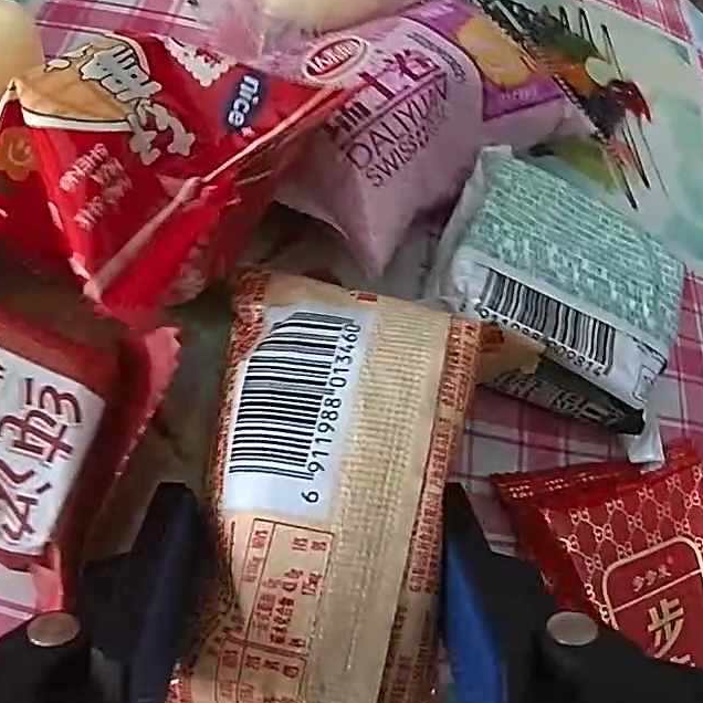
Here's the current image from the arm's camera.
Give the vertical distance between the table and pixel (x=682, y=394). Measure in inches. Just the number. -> 0.0
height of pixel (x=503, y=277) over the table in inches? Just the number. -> 0.9
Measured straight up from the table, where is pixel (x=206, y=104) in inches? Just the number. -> 1.6
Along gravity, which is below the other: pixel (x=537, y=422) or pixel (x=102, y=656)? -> pixel (x=537, y=422)
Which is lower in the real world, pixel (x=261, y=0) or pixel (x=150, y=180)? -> pixel (x=261, y=0)
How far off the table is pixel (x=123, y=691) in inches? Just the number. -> 2.0
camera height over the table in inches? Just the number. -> 5.4
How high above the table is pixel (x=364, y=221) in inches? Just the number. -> 0.9
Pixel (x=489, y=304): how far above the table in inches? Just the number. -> 0.9
